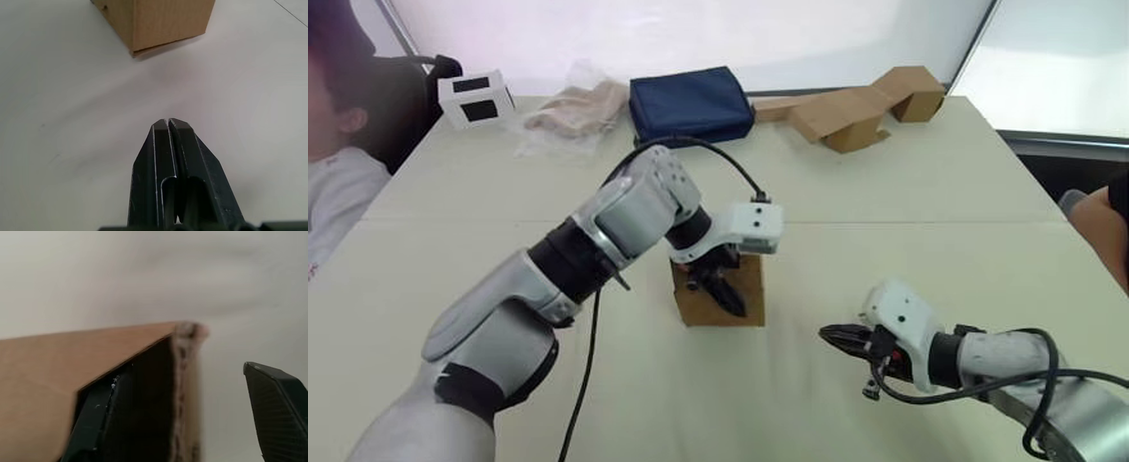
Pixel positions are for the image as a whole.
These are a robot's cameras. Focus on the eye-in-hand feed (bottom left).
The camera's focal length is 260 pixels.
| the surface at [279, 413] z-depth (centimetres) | 6.8 |
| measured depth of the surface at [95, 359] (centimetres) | 7.6 |
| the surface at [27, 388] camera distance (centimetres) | 7.4 |
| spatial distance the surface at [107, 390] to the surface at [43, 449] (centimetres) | 2.1 |
